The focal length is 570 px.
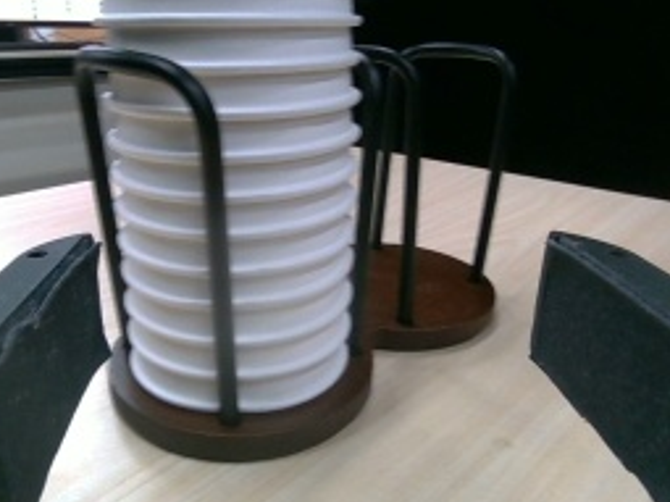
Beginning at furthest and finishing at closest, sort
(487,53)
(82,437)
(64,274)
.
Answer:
(487,53) > (82,437) > (64,274)

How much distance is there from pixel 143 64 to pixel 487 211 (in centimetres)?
20.3

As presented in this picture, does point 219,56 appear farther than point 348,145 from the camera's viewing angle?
No

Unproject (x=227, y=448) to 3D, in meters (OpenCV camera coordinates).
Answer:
(-0.036, 0.065, 0.188)

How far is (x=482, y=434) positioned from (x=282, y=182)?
0.387 feet

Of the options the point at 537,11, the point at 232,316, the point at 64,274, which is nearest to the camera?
the point at 64,274

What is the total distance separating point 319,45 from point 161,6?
0.152 ft

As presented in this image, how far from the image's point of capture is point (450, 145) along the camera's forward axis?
1.22m

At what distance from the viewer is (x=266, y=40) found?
155 mm

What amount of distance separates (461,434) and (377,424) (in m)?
0.03

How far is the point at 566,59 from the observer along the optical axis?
1021 millimetres

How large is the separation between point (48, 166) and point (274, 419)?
1524mm

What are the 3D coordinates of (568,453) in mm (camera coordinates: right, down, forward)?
(79, 69, 209)

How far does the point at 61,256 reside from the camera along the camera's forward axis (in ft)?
0.28

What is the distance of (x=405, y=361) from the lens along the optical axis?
0.845 feet

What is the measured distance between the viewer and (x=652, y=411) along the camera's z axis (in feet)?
0.26

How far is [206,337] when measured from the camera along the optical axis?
0.18m

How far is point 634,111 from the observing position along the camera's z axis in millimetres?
954

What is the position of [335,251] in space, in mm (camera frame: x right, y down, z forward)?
(-1, 0, 194)

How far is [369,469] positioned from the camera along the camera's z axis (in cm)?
19.4

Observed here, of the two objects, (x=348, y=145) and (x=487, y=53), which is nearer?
(x=348, y=145)

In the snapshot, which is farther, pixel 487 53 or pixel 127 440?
pixel 487 53

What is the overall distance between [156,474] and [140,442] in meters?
0.02
